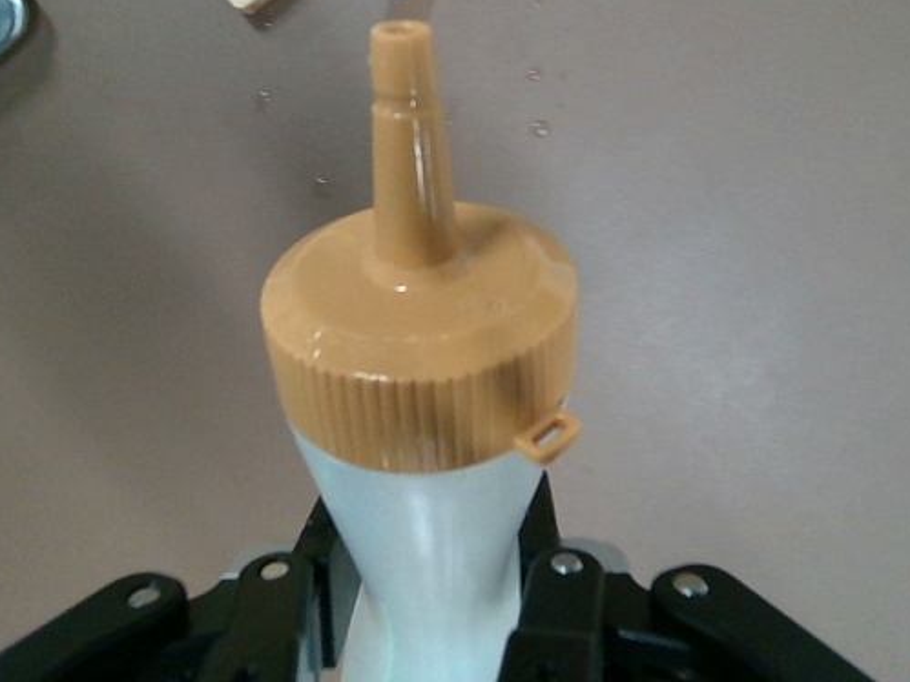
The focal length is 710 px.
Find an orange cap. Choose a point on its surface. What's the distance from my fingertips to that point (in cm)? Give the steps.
Where the fingertips would meet: at (439, 504), depth ≈ 16.4 cm
Orange cap: at (418, 318), depth ≈ 10.3 cm
Forward = object depth − fingertip depth = 10.3 − 16.4 = -6.1 cm
Right of the fingertips ≈ 0.1 cm
Down from the fingertips ≈ -4.9 cm
Straight-line distance = √(forward² + right² + down²) = √((-6.1)² + 0.1² + (-4.9)²) = 7.8 cm
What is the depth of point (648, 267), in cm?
40.7
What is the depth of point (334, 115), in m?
0.415
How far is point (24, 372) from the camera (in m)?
0.438
